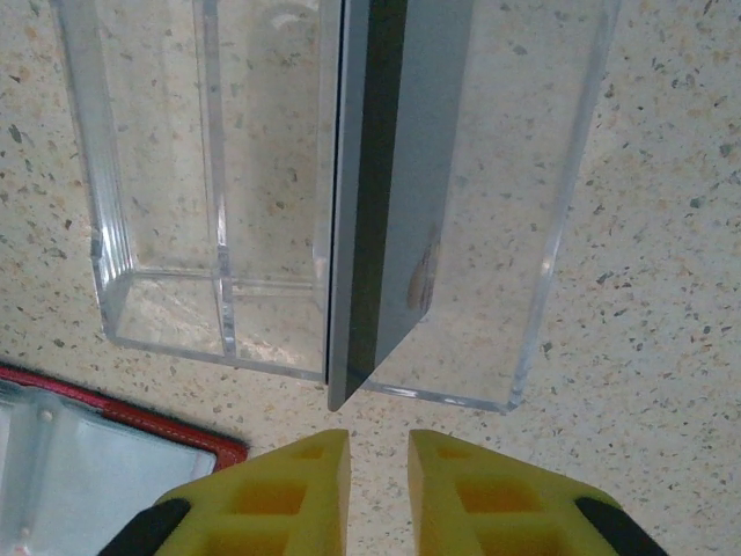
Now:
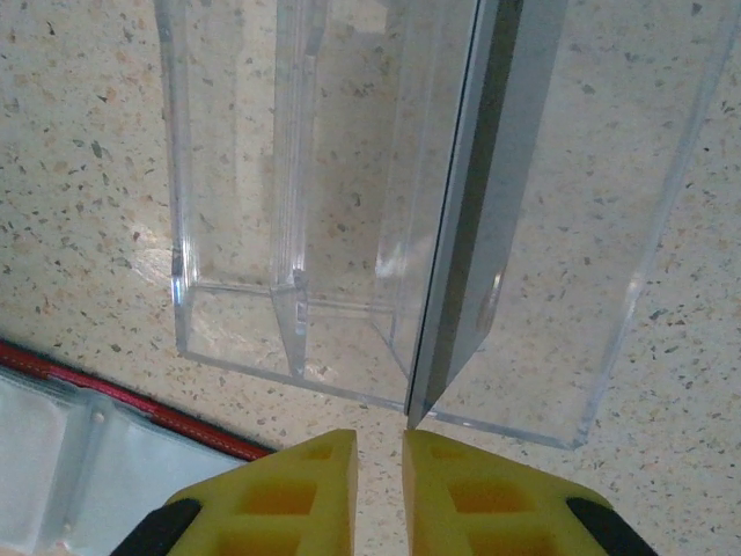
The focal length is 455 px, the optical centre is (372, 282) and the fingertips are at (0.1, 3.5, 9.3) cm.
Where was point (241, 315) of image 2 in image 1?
[185, 302]
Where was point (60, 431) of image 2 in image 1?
[5, 432]
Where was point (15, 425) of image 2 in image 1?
out of view
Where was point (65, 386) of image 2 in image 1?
[6, 385]
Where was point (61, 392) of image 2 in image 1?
[2, 391]
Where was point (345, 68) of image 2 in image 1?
[270, 38]
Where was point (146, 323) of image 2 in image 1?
[88, 315]
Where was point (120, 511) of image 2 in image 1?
[81, 512]
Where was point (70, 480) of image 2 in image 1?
[22, 483]
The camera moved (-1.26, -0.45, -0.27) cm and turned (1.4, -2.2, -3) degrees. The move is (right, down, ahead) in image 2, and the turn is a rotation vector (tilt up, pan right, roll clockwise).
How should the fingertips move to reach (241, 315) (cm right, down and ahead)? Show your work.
In image 1: (185, 302)
Lens distortion: small
With the camera's turn undone = (185, 302) rotated by (-1.4, 2.2, 3) degrees = (204, 304)
Parallax in x = 204 - 241 = -37 px
Pixels from centre = 204 - 372 = -168 px
Depth = (focal length * move right - pixels from centre * move ahead) / parallax = (455 * (-1.26) - (-168) * (-0.27)) / (-37) = (-573.3 - 45.36) / (-37) = -618.66 / (-37) = 16.7 cm
Right of the camera = (x - centre x) * depth / focal length = (241 - 372) * 16.7 / 455 = -4.8 cm
Down from the camera = (y - centre y) * depth / focal length = (315 - 282) * 16.7 / 455 = 1.2 cm
From the fingertips = (right, down, depth) - fingertips = (-4.8, 1.2, 16.7) - (0.1, 3.5, 9.3) = (-4.9, -2.3, 7.4) cm
If I closed now, would that point be between the fingertips? no
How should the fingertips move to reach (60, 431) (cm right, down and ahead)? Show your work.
In image 1: (5, 432)
Lens distortion: small
With the camera's turn undone = (5, 432) rotated by (-1.4, 2.2, 3) degrees = (23, 421)
Parallax in x = 23 - 60 = -37 px
Pixels from centre = 23 - 372 = -349 px
Depth = (focal length * move right - pixels from centre * move ahead) / parallax = (455 * (-1.26) - (-349) * (-0.27)) / (-37) = (-573.3 - 94.23) / (-37) = -667.53 / (-37) = 18.0 cm
Right of the camera: about -12.5 cm
Down from the camera: about 6.0 cm
From the fingertips = (right, down, depth) - fingertips = (-12.5, 6.0, 18.0) - (0.1, 3.5, 9.3) = (-12.6, 2.5, 8.7) cm
If I closed now, would that point be between the fingertips? no
